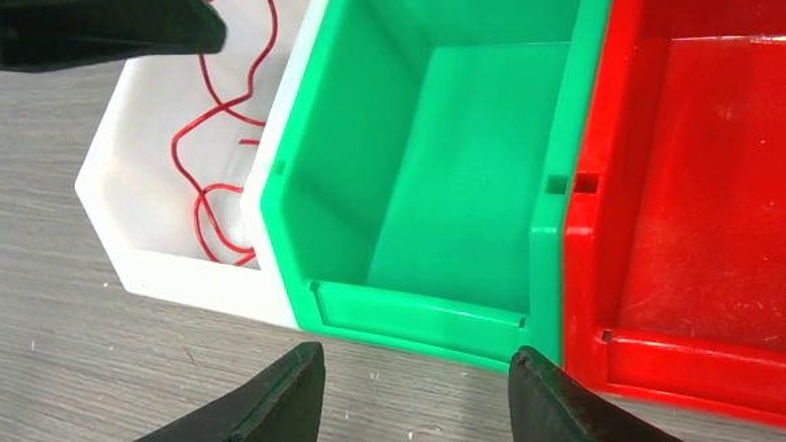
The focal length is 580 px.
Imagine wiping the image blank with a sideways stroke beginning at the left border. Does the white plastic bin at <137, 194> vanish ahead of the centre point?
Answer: yes
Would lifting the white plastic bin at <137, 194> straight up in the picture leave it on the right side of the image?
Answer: no
